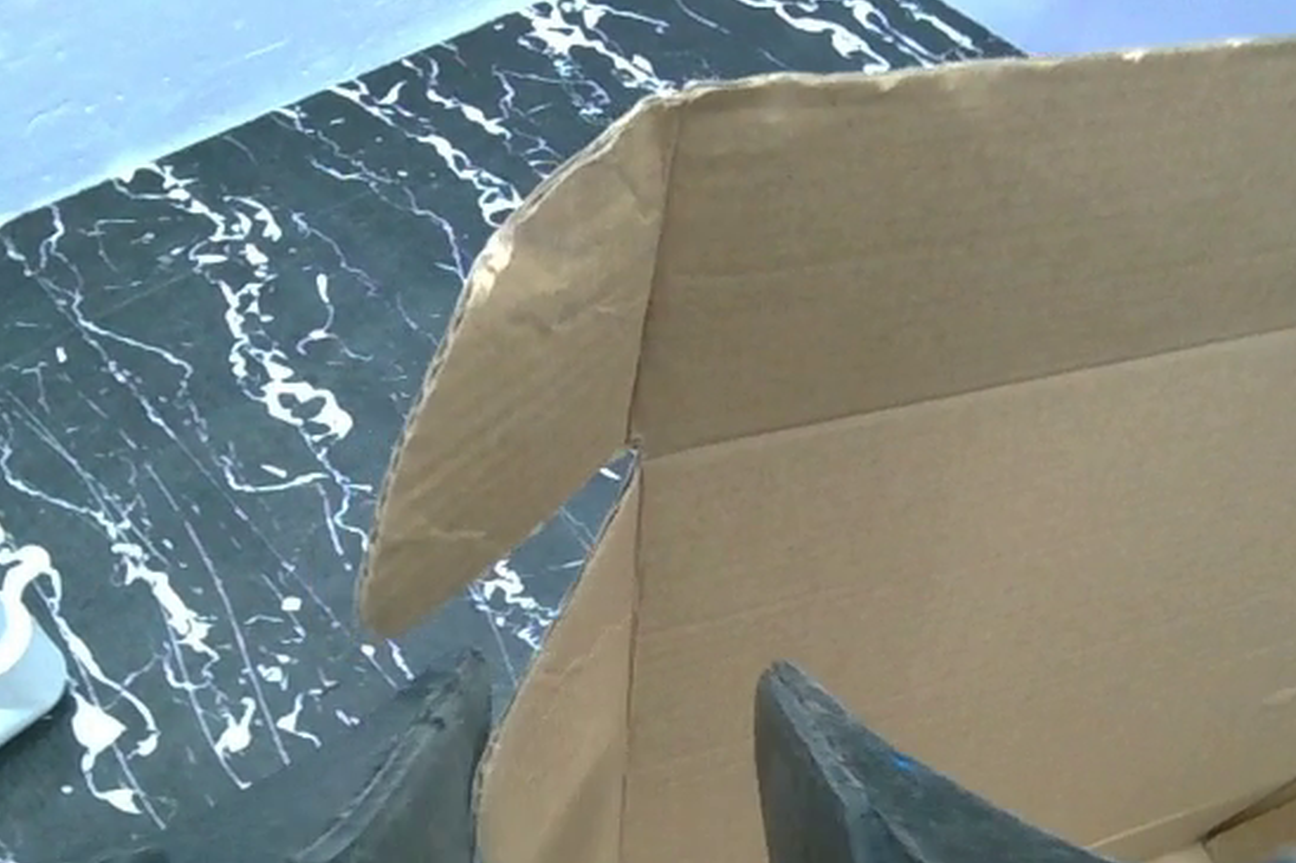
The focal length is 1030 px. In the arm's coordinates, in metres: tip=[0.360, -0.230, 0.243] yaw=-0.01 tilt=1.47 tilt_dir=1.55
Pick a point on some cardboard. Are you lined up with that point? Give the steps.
Cardboard: pixel (1143, 448)
Where the gripper would land if lowered straight down: (603, 736)
Error right in the picture ≈ 0.101 m
Error up in the picture ≈ 0.057 m
Picture right, in the arm's axes = (cos(yaw), sin(yaw)) = (cos(-0.01), sin(-0.01)) = (1.000, -0.010)
Picture up, in the arm's axes = (-sin(yaw), cos(yaw)) = (0.010, 1.000)
Move = error right * picture right + error up * picture up = 0.101 * (1.000, -0.010) + 0.057 * (0.010, 1.000) = (0.102, 0.056) m
New position = tip + move = (0.360, -0.230) + (0.102, 0.056) = (0.462, -0.174) m
Length of the move = sqrt(0.102^2 + 0.056^2) = 0.116 m
Lined up (within 0.02 m)? 0.116 >= 0.02, so no
